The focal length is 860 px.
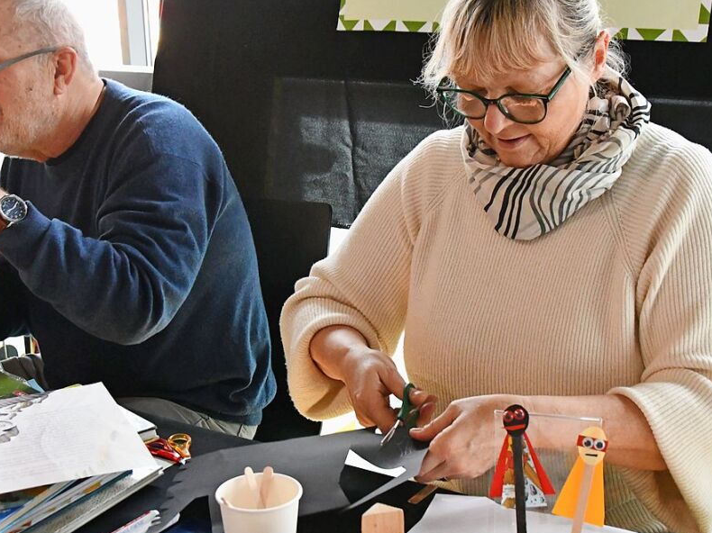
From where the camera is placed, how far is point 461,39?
1.21 m

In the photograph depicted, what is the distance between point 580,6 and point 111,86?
3.07 ft

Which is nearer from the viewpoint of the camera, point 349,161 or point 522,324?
point 522,324

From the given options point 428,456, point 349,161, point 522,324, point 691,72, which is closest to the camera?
point 428,456

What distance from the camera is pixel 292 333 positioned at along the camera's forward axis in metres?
1.44

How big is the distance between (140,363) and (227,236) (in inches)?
11.3

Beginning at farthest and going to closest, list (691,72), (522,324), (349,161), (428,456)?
(349,161) → (691,72) → (522,324) → (428,456)

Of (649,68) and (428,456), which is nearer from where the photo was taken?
(428,456)

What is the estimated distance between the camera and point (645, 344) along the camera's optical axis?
119 centimetres

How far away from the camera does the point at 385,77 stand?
2.07 m

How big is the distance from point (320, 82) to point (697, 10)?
89 cm

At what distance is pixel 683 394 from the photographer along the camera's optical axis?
1.09 meters

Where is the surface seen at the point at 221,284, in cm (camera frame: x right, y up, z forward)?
(-26, -3, 163)

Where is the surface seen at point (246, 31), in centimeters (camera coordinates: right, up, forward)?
(-29, 62, 225)

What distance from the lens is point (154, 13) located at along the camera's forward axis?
2.70m

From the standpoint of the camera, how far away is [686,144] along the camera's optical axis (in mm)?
1234

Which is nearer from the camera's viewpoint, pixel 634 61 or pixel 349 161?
pixel 634 61

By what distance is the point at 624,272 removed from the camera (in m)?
1.19

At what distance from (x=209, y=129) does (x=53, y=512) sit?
1536 mm

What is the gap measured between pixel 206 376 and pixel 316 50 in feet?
3.08

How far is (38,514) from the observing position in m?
0.94

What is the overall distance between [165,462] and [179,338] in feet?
1.66

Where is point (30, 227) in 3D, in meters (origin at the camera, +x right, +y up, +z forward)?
(-0.51, 0.06, 1.34)
